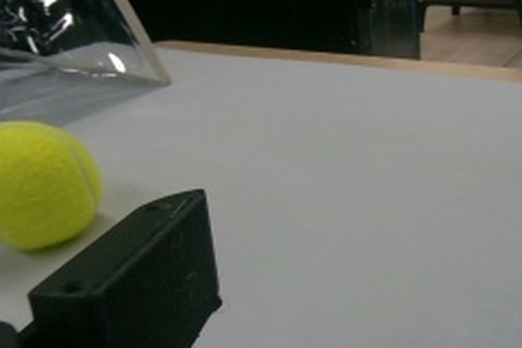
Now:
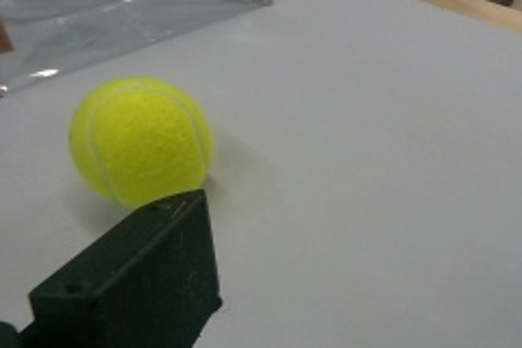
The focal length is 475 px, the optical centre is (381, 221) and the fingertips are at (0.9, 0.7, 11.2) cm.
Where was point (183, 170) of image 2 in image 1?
[66, 195]
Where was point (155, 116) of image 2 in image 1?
[30, 146]
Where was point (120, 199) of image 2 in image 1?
[0, 232]
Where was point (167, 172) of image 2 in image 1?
[48, 197]
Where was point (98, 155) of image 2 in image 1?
out of view
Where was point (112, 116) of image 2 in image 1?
out of view
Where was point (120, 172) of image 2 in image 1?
out of view
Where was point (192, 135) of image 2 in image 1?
[72, 163]
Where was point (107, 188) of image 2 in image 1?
out of view
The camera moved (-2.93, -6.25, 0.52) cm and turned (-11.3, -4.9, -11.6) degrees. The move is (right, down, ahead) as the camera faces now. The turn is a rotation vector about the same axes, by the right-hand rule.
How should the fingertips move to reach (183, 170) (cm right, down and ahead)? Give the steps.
In image 1: (66, 195)
Lens distortion: small
Corrected for the turn = (66, 195) rotated by (11.3, 4.9, 11.6) degrees = (130, 44)
Parallax in y = 44 − 170 = -126 px
Pixels from centre = 44 − 221 = -177 px
Depth = (focal length × move down − pixels from centre × move ahead) ÷ parallax = (475 × (-6.25) − (-177) × 0.52) ÷ (-126) = (-2968.75 − (-92.04)) ÷ (-126) = -2876.71 ÷ (-126) = 22.8 cm
Right of the camera = (x − centre x) × depth ÷ focal length = (183 − 381) × 22.8 ÷ 475 = -9.5 cm
Down from the camera = (y − centre y) × depth ÷ focal length = (170 − 221) × 22.8 ÷ 475 = -2.4 cm
Offset = (right, down, depth) − fingertips = (-9.5, -2.4, 22.8) − (0.9, 0.7, 11.2) = (-10.4, -3.1, 11.6) cm
Between the fingers? no
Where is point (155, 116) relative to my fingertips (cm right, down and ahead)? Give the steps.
In image 1: (30, 146)
Lens distortion: small
Corrected for the turn = (30, 146) rotated by (11.3, 4.9, 11.6) degrees = (100, -14)
Parallax in y = -14 − 116 = -130 px
Pixels from centre = -14 − 221 = -235 px
Depth = (focal length × move down − pixels from centre × move ahead) ÷ parallax = (475 × (-6.25) − (-235) × 0.52) ÷ (-130) = (-2968.75 − (-122.2)) ÷ (-130) = -2846.55 ÷ (-130) = 21.9 cm
Right of the camera = (x − centre x) × depth ÷ focal length = (155 − 381) × 21.9 ÷ 475 = -10.4 cm
Down from the camera = (y − centre y) × depth ÷ focal length = (116 − 221) × 21.9 ÷ 475 = -4.8 cm
Offset = (right, down, depth) − fingertips = (-10.4, -4.8, 21.9) − (0.9, 0.7, 11.2) = (-11.3, -5.5, 10.7) cm
Between the fingers? no
